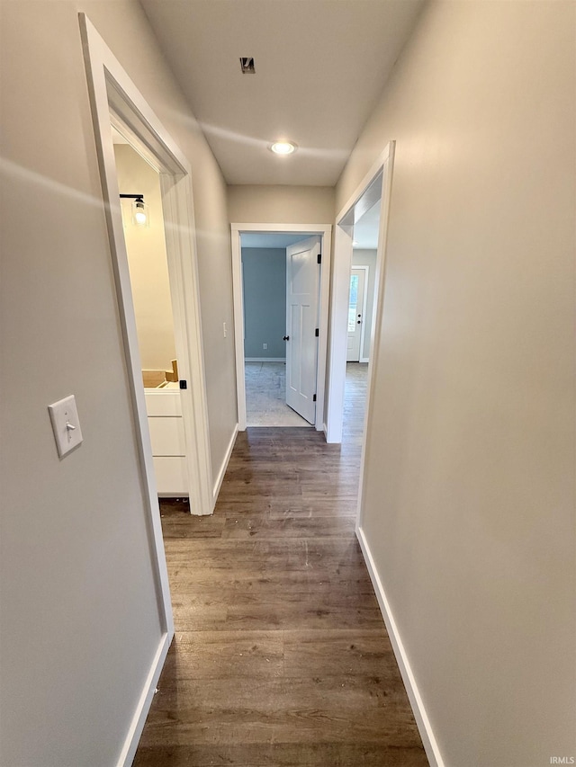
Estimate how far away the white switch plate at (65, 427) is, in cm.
65.2
